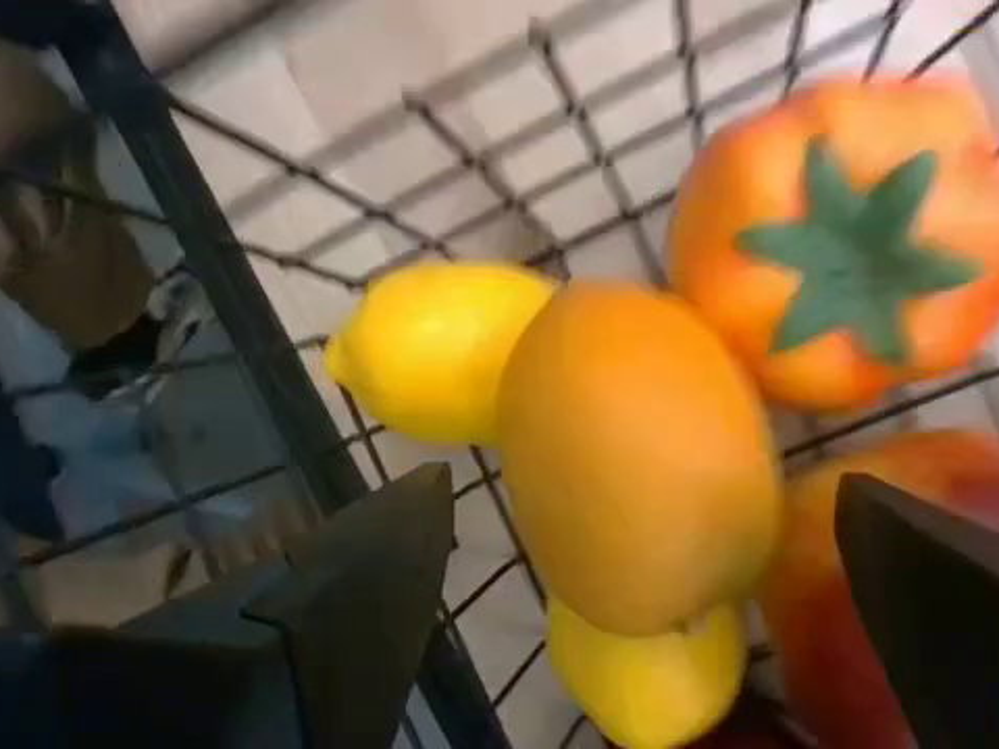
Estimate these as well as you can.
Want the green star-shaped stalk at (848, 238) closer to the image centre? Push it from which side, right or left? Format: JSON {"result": "right"}
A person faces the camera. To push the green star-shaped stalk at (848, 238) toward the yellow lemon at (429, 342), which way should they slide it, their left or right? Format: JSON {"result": "right"}
